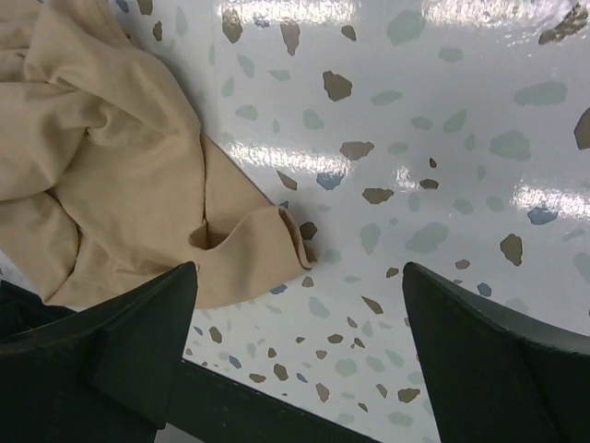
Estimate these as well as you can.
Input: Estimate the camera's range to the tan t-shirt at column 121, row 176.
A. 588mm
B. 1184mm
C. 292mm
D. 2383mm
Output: C
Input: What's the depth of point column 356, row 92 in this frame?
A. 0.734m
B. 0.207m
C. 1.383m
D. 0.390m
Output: B
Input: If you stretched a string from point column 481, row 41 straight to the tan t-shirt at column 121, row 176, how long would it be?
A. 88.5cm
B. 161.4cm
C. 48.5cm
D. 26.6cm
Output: D
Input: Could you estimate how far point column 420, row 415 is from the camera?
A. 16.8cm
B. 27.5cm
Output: B
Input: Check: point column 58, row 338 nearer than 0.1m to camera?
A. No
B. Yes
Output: B
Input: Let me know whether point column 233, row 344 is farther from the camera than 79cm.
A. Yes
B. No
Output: B
